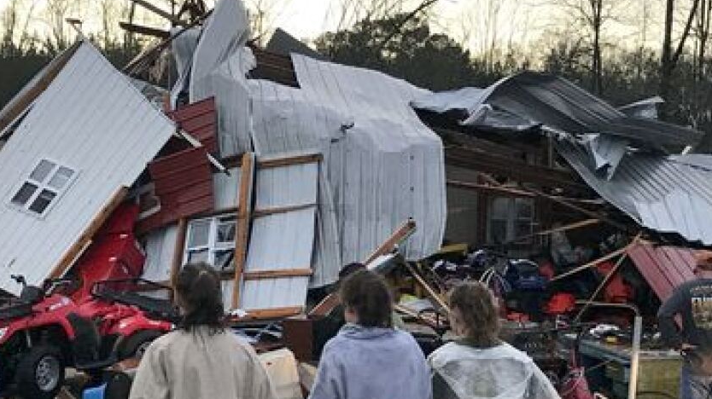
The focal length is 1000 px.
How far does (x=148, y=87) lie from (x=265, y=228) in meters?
5.26

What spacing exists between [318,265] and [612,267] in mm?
4708

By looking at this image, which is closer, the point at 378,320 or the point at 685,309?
the point at 378,320

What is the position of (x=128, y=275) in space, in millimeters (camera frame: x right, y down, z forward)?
(-3523, 1183, 15444)

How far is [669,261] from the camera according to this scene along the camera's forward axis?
51.4ft

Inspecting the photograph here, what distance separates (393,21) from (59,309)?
32072mm

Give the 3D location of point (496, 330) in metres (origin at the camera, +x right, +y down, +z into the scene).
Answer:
(0.63, 0.59, 4.51)

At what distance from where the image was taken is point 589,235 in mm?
18320

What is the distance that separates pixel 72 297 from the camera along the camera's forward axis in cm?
1437

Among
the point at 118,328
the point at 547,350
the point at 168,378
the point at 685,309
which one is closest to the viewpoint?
the point at 168,378

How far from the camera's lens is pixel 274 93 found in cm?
1742

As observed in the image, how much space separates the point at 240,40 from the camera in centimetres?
1872

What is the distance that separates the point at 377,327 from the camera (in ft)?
13.8

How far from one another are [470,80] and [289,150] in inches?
855

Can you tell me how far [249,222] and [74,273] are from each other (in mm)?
2820

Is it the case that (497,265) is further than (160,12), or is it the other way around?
(160,12)

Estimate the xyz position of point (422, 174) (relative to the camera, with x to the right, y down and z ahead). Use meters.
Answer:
(1.12, -0.43, 17.11)

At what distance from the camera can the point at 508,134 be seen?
19.6 m

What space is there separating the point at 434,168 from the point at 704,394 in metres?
9.75

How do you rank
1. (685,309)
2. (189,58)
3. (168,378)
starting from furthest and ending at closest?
(189,58), (685,309), (168,378)

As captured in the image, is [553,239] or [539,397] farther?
[553,239]

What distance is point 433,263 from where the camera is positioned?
55.6 ft

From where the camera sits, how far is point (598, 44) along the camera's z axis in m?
38.9
